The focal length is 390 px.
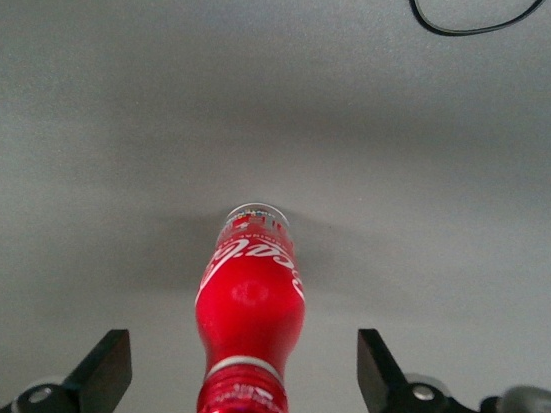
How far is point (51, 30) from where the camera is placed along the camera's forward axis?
249 mm

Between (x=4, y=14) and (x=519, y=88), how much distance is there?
1.153 feet

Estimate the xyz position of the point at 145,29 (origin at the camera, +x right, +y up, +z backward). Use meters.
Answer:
(-0.087, 0.118, -0.251)

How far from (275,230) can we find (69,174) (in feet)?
0.52

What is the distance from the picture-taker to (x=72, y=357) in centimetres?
30.5

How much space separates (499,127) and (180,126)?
0.738 ft

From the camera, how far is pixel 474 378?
0.32 meters

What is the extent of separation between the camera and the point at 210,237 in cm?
28.6

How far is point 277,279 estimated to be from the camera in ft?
0.53

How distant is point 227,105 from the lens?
26.5cm

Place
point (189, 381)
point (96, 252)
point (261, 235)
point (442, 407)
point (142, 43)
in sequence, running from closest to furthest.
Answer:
point (442, 407) < point (261, 235) < point (142, 43) < point (96, 252) < point (189, 381)

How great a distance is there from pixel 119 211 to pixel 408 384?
23.6 cm

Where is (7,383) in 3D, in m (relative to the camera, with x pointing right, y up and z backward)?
(-0.221, -0.146, -0.309)

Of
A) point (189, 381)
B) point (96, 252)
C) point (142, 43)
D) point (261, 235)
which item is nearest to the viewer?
point (261, 235)

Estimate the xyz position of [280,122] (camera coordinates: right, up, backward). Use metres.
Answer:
(0.003, 0.059, -0.269)

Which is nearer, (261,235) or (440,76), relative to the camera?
(261,235)

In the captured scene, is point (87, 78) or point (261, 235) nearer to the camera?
point (261, 235)

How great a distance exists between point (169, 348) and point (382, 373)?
0.785ft

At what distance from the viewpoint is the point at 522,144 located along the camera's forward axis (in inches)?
10.97

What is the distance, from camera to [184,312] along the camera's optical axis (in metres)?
0.30

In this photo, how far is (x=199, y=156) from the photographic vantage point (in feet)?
0.89

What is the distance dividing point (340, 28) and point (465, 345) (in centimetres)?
26.3

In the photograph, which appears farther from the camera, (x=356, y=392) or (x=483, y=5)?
(x=356, y=392)
